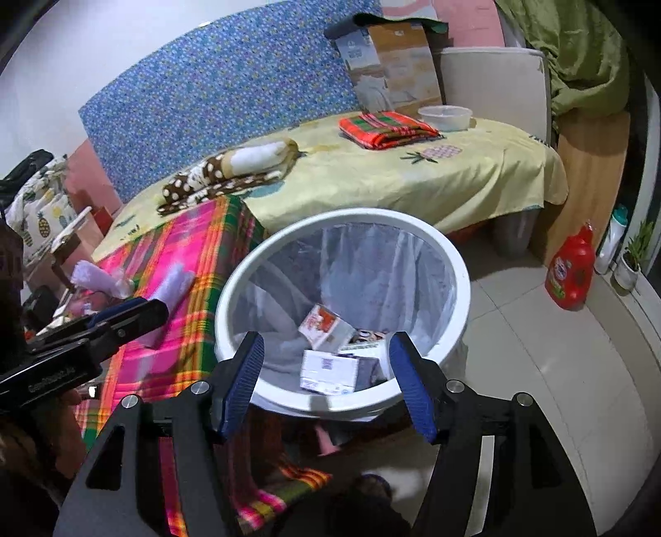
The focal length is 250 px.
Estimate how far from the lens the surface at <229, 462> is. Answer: approx. 163 mm
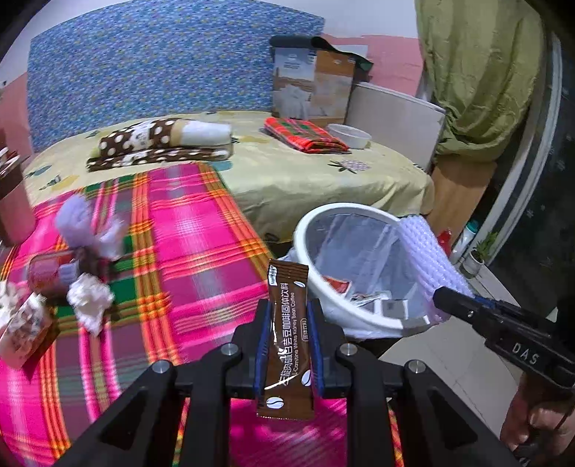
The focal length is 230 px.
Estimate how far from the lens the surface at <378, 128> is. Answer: approx. 1135 mm
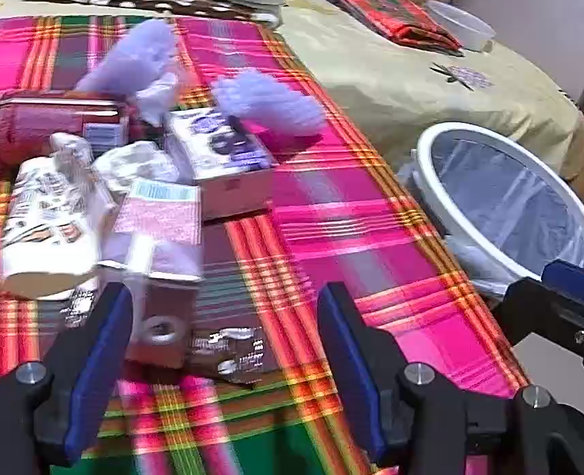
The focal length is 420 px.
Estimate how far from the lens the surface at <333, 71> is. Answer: approx. 648 mm
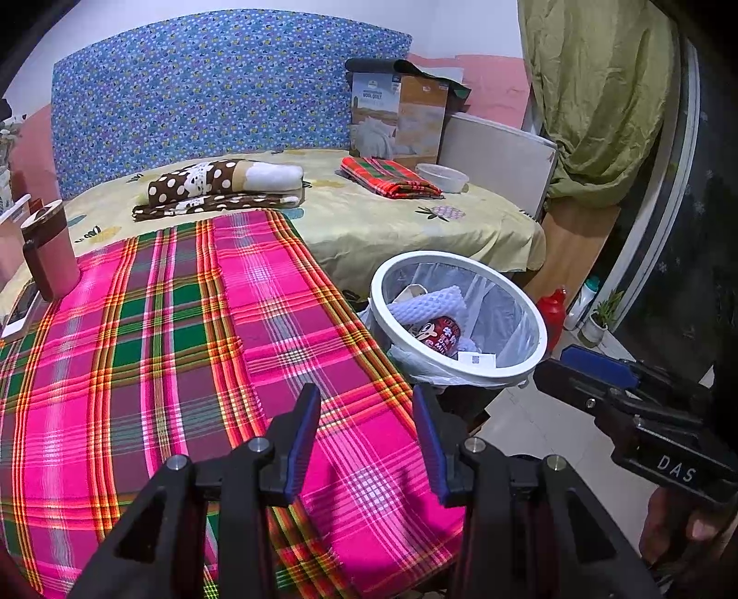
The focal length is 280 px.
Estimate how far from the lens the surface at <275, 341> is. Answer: approx. 258 mm
